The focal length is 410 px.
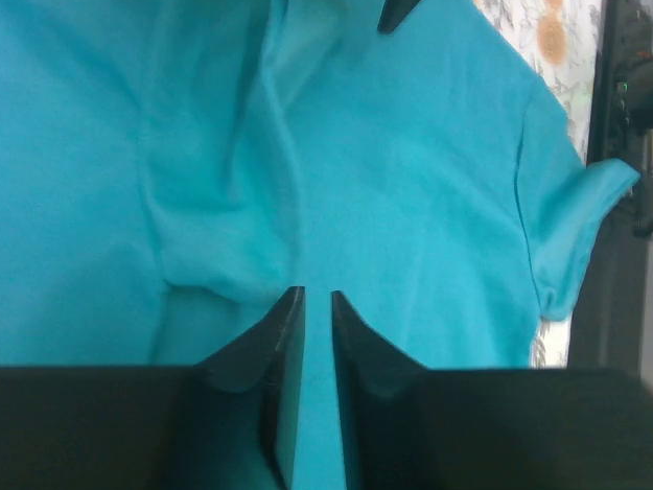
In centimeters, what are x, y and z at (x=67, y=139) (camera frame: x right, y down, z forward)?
(-9.6, -3.9, 14.8)

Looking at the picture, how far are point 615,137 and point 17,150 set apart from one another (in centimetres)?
42.9

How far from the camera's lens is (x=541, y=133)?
0.995 ft

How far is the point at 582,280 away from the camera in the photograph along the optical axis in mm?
341

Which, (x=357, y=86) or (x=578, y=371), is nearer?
(x=578, y=371)

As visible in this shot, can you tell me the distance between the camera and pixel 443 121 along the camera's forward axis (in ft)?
0.830

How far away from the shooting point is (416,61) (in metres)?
0.242

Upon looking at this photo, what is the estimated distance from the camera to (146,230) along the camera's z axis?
0.163m

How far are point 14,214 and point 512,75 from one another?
0.303m

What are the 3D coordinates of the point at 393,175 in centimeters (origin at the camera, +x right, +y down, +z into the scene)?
(3.8, -3.9, 23.2)

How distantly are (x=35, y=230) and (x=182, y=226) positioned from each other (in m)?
0.051

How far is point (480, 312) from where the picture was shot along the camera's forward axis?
26.7 cm

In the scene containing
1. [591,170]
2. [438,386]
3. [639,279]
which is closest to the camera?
[438,386]

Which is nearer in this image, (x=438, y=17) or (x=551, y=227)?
(x=438, y=17)

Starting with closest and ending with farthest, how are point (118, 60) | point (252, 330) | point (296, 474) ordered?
point (252, 330), point (118, 60), point (296, 474)

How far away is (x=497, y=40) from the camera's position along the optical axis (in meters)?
0.282

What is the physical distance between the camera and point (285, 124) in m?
0.196

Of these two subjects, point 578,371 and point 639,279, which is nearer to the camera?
point 578,371

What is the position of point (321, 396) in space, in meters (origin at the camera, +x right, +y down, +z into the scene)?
(-0.003, 0.077, 0.206)

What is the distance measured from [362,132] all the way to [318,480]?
7.12 inches

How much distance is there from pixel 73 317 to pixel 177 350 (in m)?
0.042

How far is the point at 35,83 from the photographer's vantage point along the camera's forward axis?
0.471ft

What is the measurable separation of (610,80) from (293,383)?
1.326 feet
